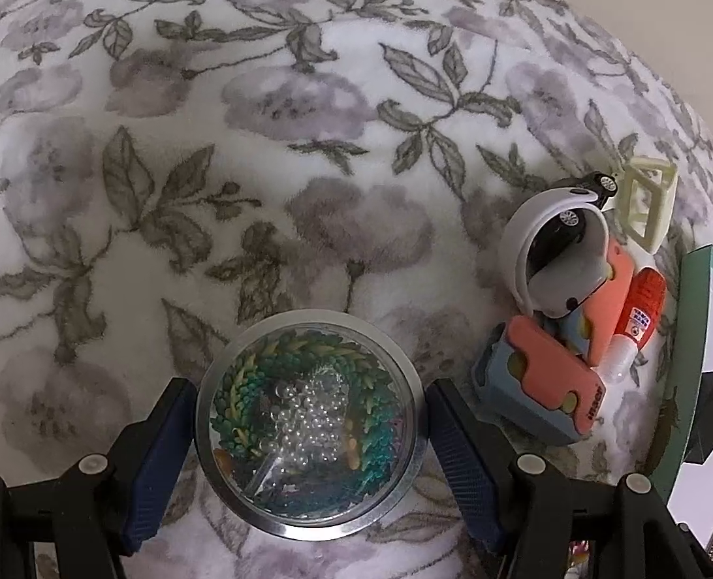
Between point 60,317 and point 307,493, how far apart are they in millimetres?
133

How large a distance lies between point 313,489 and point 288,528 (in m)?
0.013

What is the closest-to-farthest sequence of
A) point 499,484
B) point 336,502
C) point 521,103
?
point 499,484, point 336,502, point 521,103

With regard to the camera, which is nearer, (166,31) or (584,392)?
(584,392)

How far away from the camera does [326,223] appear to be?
17.8 centimetres

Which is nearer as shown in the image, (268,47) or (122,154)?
(122,154)

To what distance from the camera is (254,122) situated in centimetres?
18.3

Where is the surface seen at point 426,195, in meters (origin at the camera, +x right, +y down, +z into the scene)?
(0.035, -0.046, 0.192)

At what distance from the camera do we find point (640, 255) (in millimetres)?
218

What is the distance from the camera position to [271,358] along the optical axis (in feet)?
0.355

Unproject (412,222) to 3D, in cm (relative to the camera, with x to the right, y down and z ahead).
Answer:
(2.7, -3.1, 18.7)

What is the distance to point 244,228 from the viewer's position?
0.170 metres

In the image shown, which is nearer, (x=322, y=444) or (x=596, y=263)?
(x=322, y=444)

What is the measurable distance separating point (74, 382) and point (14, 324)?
0.045 m

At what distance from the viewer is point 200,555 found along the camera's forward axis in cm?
13.5

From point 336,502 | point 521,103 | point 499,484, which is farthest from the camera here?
point 521,103

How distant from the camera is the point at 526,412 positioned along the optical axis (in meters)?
0.162

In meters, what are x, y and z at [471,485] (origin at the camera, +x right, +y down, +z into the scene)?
(0.027, 0.045, 0.082)

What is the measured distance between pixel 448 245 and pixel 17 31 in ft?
1.100

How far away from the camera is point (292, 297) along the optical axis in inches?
6.62

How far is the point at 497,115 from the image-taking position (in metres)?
0.215

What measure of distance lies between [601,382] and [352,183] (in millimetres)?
157

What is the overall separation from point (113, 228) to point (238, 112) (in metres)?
0.085
